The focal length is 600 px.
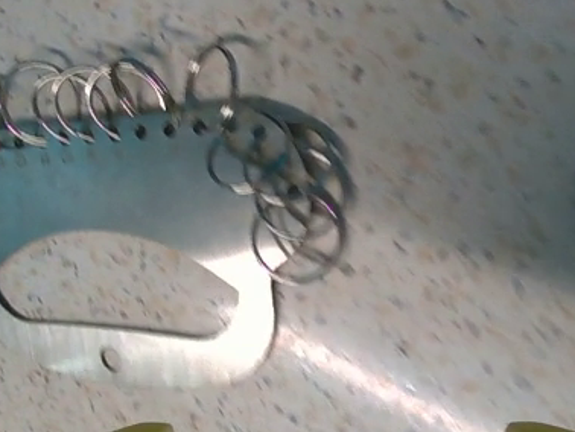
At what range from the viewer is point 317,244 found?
154mm

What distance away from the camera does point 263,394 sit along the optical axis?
0.168 m

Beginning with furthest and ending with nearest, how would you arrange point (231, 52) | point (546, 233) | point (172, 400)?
point (172, 400) > point (231, 52) > point (546, 233)

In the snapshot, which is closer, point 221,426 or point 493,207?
point 493,207

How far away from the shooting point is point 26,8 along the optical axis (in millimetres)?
192

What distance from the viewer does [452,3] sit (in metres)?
0.130

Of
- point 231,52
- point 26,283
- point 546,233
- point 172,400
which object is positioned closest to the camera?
point 546,233

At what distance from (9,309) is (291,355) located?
0.111m

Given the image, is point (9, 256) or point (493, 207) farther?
point (9, 256)

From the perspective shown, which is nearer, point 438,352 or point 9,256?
point 438,352

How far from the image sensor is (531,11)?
0.403 feet

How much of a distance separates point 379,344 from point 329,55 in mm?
73

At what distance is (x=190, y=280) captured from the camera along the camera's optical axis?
17.5cm

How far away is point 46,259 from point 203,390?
0.071 metres

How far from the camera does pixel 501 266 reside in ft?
0.433

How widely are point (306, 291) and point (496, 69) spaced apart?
0.236 feet

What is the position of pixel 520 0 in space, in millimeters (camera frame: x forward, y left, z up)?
(124, -49, 46)

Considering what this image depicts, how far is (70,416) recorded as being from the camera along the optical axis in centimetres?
20.7

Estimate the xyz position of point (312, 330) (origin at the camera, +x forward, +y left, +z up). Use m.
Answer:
(0.157, -0.007, -0.031)

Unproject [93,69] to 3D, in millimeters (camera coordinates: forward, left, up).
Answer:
(180, 57, 43)

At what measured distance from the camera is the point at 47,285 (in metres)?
0.204

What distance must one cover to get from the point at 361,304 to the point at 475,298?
29mm

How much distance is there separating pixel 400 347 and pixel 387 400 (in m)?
0.015
